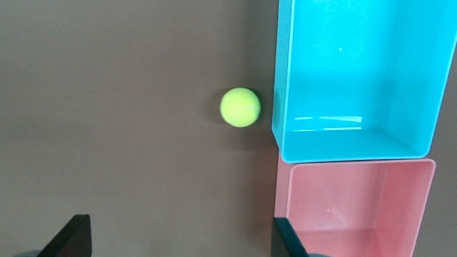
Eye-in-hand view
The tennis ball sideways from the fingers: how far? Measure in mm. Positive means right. 73
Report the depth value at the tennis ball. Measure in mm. 505
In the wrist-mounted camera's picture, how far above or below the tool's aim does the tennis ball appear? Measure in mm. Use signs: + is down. -32
